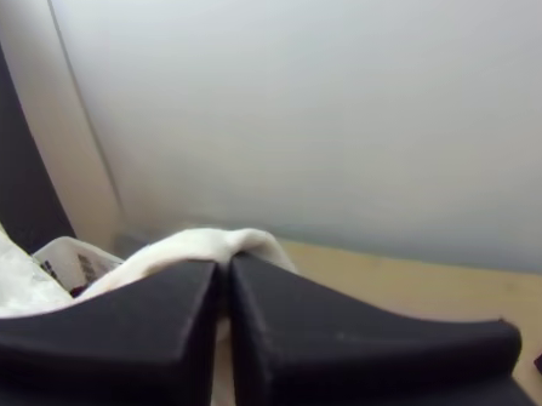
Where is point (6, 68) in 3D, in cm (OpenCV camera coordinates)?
(-117.2, -57.7, 151.2)

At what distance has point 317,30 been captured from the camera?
0.746m

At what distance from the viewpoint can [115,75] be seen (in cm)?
112.7

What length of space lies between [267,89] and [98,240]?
48.16 inches

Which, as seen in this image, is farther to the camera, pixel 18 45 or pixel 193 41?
pixel 18 45

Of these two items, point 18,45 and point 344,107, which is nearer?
point 344,107

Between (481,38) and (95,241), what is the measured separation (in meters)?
1.707

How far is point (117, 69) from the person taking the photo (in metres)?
1.111

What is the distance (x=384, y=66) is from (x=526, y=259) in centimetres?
49.2

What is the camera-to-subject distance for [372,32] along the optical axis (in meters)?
0.691

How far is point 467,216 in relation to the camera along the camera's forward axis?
30.43 inches

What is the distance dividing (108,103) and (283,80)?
0.653 meters

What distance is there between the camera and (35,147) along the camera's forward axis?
5.517ft

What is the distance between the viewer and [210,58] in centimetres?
91.6

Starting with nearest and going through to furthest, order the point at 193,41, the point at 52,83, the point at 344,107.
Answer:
the point at 344,107 < the point at 193,41 < the point at 52,83

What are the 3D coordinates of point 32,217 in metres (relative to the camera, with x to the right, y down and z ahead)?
(-1.099, 0.093, 1.710)

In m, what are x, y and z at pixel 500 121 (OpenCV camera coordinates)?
(0.409, -0.130, 0.648)

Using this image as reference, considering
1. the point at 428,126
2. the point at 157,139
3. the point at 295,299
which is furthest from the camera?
the point at 157,139

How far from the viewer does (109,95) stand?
3.894 ft

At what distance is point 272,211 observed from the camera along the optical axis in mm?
1052

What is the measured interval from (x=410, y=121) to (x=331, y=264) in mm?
346

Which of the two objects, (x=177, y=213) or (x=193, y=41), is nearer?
(x=193, y=41)

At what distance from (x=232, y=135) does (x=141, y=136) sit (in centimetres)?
35.7
